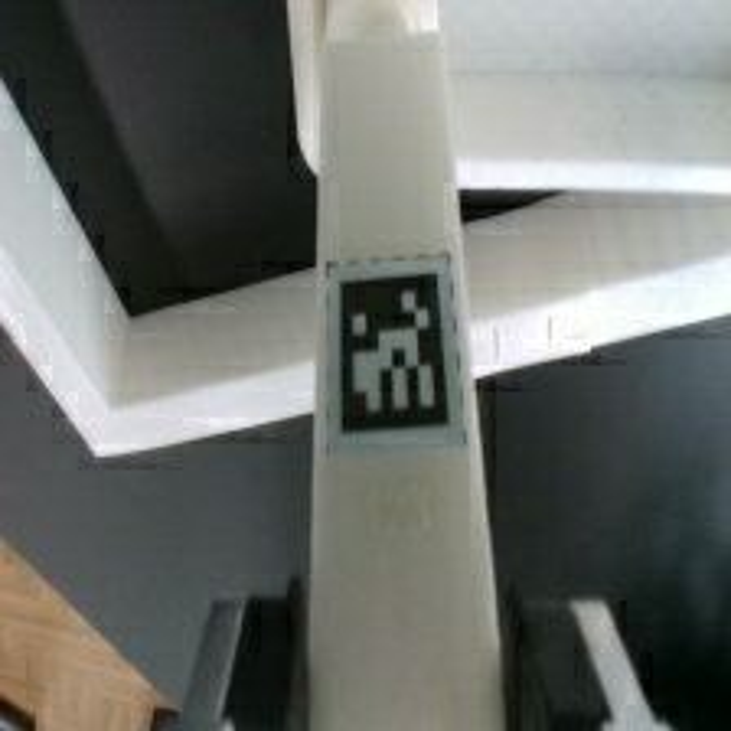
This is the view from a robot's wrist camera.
Q1. Identify the one closer to the camera: the spot at pixel (109, 432) or the spot at pixel (611, 491).
A1. spot at pixel (109, 432)

Q2. need distance the spot at pixel (288, 451) to the spot at pixel (611, 491)
Answer in cm.
A2. 19.6

Q3. What's the depth of the spot at pixel (572, 442) in this frame in cm?
A3. 29.1

Q4. Identify whichever of the spot at pixel (282, 478) and the spot at pixel (507, 181) lies farther from the camera.
A4. spot at pixel (282, 478)

Q5. What's the length of the vector from the spot at pixel (572, 442) to the spot at pixel (282, 478) in cm?
A5. 17.0

Q6. dist the spot at pixel (109, 432) to the spot at pixel (572, 168) in cm?
A6. 20.4

Q7. which one closer to camera, the spot at pixel (572, 168) or the spot at pixel (288, 451)?
A7. spot at pixel (572, 168)

